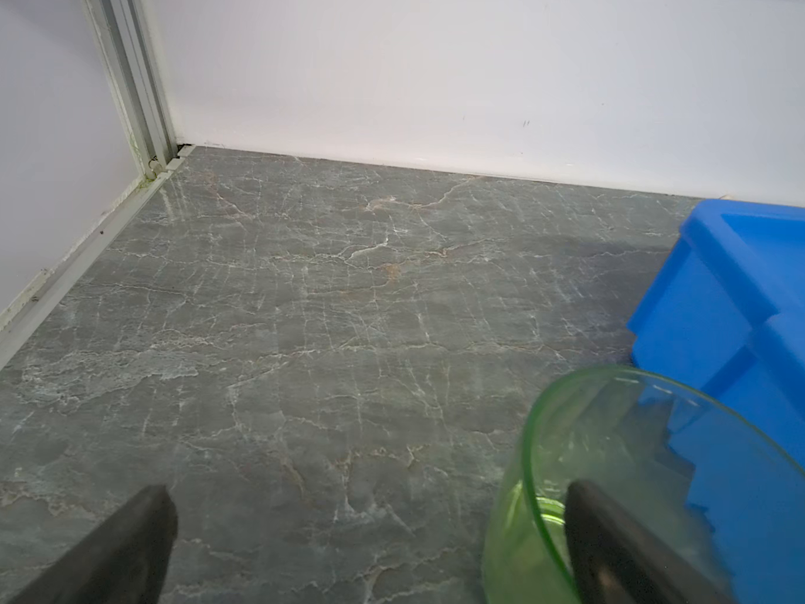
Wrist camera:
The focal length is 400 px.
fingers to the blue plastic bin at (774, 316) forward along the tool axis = 6.1 cm
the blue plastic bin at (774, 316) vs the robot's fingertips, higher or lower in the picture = Higher
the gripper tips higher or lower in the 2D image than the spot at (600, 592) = Higher
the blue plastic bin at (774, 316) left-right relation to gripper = Right
